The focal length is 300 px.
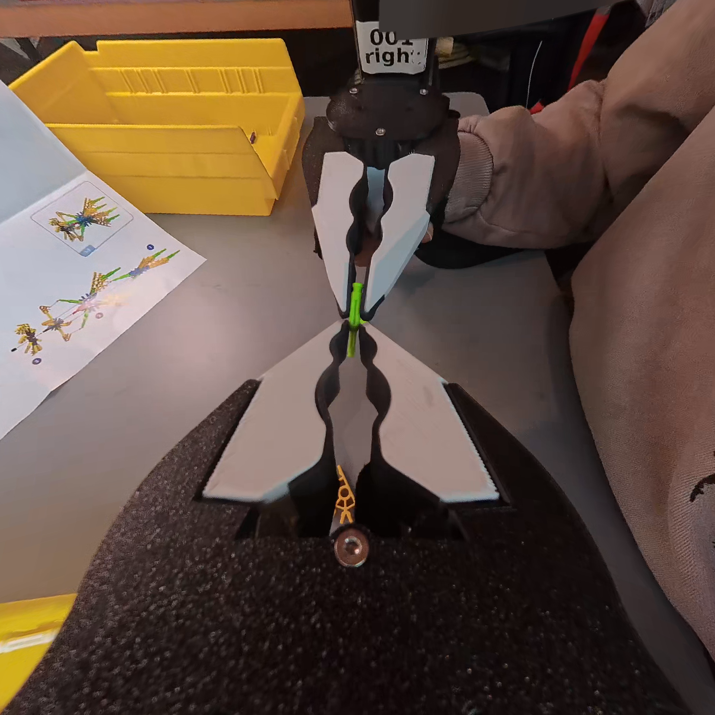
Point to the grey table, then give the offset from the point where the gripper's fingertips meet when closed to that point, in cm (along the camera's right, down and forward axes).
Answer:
[216,348], offset (-13.1, 0.6, 12.7)

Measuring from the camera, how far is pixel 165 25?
43.8cm

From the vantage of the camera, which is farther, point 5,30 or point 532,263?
point 5,30

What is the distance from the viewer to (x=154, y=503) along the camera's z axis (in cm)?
6.2

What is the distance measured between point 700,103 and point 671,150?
0.128 ft

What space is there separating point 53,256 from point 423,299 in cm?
36.8

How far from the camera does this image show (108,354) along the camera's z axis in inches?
10.95

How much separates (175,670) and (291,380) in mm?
68

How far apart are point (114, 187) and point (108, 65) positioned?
20.7 centimetres

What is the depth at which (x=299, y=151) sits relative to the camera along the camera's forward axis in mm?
439

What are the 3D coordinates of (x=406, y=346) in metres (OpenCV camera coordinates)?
(0.045, -0.010, 0.276)

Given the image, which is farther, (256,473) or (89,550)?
(89,550)

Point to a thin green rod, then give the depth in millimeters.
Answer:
(354,309), 146 millimeters

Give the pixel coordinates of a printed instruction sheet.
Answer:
(77, 290)

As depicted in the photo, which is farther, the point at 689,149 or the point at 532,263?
the point at 532,263

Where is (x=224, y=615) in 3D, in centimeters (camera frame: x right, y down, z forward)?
(-2.0, 3.8, 4.4)

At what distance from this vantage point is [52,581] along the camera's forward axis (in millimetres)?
194

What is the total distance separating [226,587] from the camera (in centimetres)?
4.7

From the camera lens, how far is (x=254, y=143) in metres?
0.447

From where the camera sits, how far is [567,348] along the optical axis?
0.270 meters
